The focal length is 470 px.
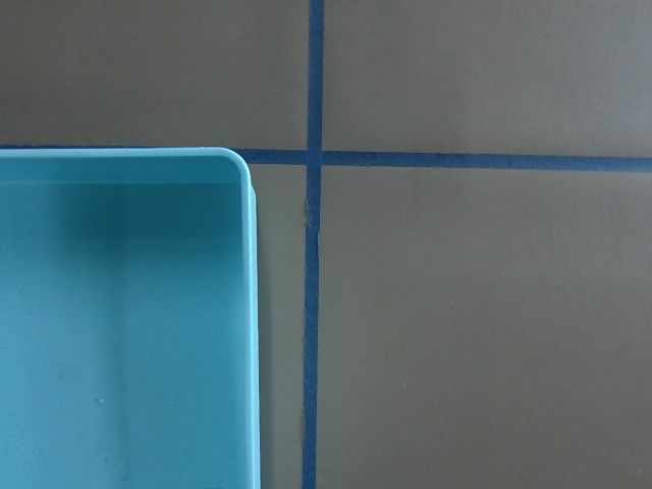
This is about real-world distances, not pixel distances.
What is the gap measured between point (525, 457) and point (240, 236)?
0.864 ft

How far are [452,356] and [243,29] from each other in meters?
0.274

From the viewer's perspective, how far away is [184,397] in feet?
1.087

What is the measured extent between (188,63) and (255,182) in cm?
9.3

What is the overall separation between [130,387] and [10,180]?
16.4 centimetres

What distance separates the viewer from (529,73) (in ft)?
1.085

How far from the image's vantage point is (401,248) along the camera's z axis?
0.336 m

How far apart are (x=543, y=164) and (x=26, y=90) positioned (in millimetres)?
364

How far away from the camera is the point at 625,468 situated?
34.9 cm

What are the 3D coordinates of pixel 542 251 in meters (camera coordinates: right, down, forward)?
(0.155, 0.006, 0.338)

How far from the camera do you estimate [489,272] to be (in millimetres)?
338

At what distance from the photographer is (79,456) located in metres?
0.331

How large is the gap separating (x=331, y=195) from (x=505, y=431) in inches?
8.46

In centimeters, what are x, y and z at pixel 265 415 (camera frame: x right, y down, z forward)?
(-4.5, 12.4, 34.0)

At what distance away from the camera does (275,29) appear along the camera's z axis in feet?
1.066

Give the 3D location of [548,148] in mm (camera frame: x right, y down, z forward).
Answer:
(157, -67, 334)

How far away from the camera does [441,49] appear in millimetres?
328

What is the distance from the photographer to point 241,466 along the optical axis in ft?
1.101
